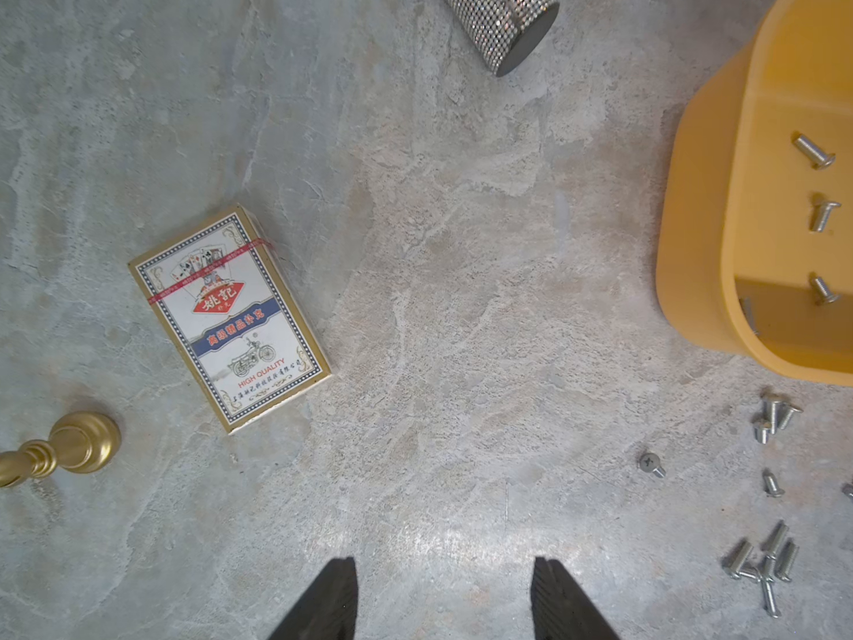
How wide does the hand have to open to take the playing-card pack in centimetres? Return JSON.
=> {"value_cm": 5.7}
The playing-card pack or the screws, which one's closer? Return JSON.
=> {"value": "playing-card pack"}
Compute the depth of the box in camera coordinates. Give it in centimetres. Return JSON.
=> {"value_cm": 18.2}
